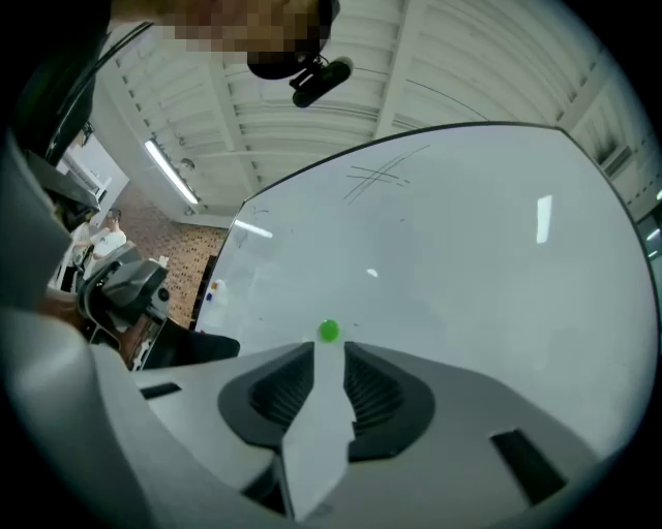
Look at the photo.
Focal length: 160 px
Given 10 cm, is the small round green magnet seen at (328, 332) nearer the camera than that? Nope.
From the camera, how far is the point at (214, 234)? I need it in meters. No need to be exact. Roughly 2.44 m from the viewpoint.
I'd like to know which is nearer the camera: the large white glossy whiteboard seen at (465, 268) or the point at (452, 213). The large white glossy whiteboard seen at (465, 268) is in front.
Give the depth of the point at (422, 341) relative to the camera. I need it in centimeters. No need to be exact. Somewhere near 16 cm.
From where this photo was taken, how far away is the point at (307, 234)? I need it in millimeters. The camera is 344 mm from the point at (307, 234).
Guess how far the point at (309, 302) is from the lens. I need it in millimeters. Roughly 264 mm from the viewpoint.
